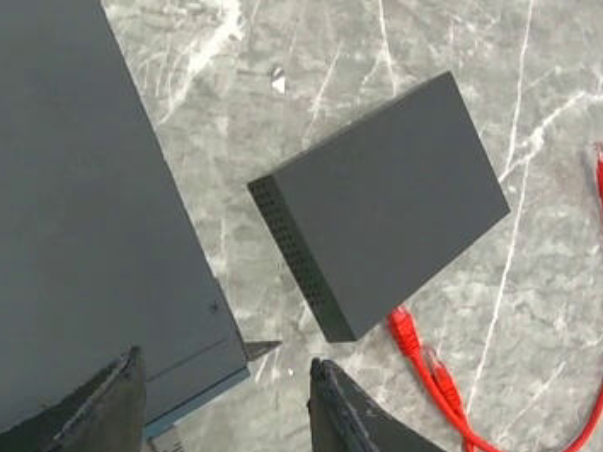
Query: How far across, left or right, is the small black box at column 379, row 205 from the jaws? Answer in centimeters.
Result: Right: 7.3cm
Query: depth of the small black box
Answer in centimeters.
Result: 37.1cm
